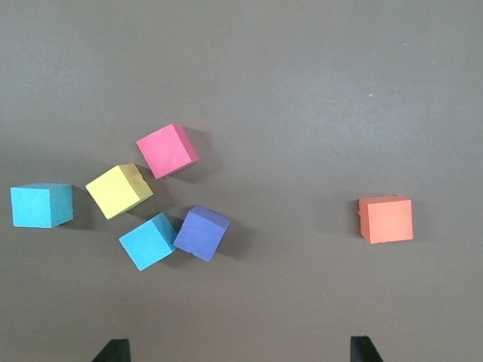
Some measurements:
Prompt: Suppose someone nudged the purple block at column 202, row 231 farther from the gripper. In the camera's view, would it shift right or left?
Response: Left.

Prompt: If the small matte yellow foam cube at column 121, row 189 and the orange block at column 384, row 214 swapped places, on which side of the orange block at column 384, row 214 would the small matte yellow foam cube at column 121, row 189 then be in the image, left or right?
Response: Right.

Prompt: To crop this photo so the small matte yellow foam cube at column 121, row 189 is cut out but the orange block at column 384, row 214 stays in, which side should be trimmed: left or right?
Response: Left.

